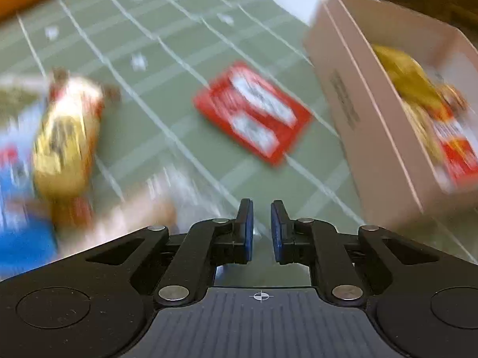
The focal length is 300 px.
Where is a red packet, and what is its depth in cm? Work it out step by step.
Position in the image: (253, 111)
Edges: (211, 81), (294, 140)
Size in the image = sqrt((294 - 211)^2 + (140 - 81)^2) = 102 px
Physical size: about 7.3 cm
Depth = focal length * physical size / size in the image = 300 * 7.3 / 102 = 21.5 cm
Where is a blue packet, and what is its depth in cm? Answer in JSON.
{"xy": [10, 120], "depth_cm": 14.1}
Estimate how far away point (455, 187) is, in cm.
13.0
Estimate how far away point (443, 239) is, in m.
0.19
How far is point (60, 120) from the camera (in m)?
0.14
